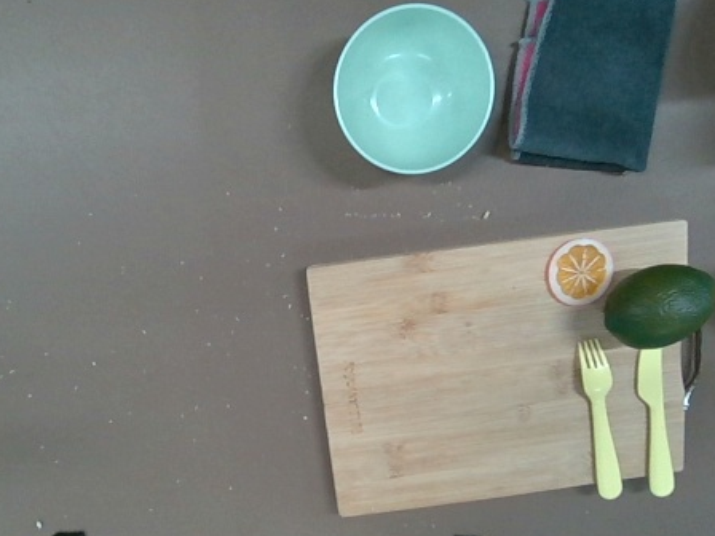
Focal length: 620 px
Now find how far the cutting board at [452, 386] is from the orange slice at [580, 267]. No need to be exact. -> Roughly 15 cm.
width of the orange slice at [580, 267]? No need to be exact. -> Roughly 5 cm.
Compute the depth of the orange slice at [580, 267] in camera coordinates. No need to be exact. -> Roughly 53 cm.
